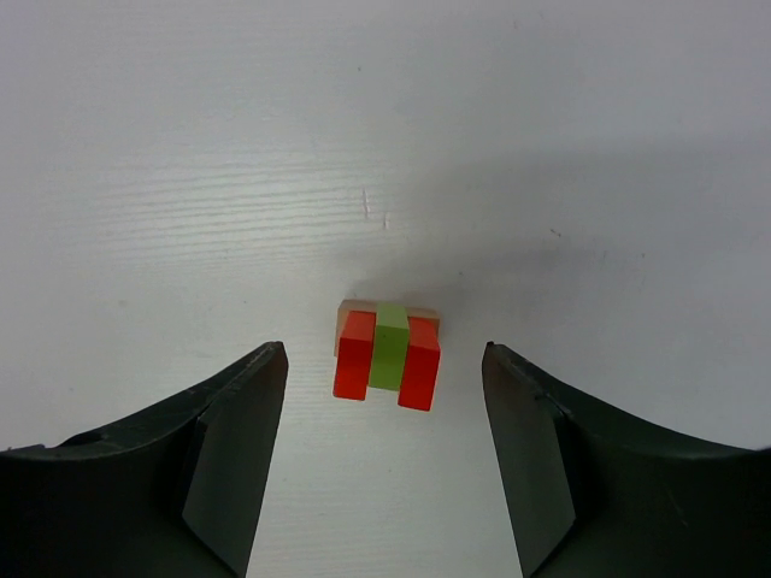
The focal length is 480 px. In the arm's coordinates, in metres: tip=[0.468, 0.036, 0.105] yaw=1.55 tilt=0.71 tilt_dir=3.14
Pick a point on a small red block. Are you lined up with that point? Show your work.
Small red block: at (357, 337)
Going straight down, the gripper lands at: (384, 326)
Gap right in the picture ≈ -0.010 m
Gap up in the picture ≈ -0.003 m
Picture right, in the arm's axes = (cos(yaw), sin(yaw)) = (cos(1.55), sin(1.55)) = (0.021, 1.000)
Picture up, in the arm's axes = (-sin(yaw), cos(yaw)) = (-1.000, 0.021)
Move = gap right × picture right + gap up × picture up = -0.010 × (0.021, 1.000) + (-0.003) × (-1.000, 0.021) = (0.003, -0.010) m
Target = tip + move = (0.468, 0.036) + (0.003, -0.010) = (0.471, 0.026) m
Distance to move = √(0.003² + (-0.010)²) = 0.010 m
Lined up (within 0.02 m)? 0.010 < 0.02, so yes
